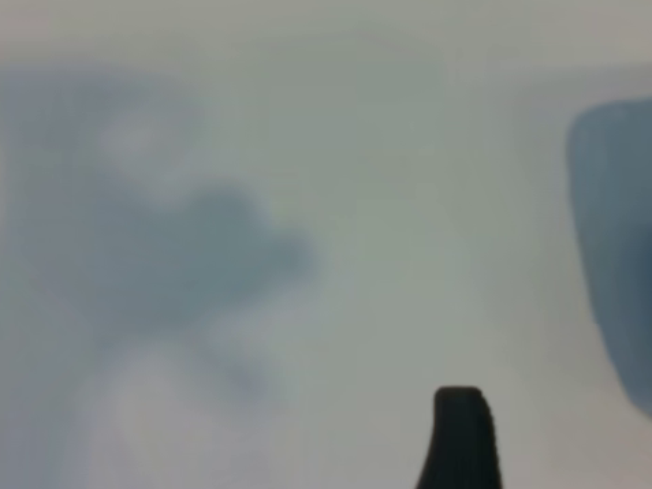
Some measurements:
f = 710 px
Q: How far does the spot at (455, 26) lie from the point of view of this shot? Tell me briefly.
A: Approximately 49.3 centimetres.
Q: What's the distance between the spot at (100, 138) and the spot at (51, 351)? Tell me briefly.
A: About 13.8 centimetres.
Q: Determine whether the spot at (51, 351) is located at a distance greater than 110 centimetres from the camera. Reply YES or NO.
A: NO
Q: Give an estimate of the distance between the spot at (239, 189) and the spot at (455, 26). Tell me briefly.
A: 19.3 centimetres
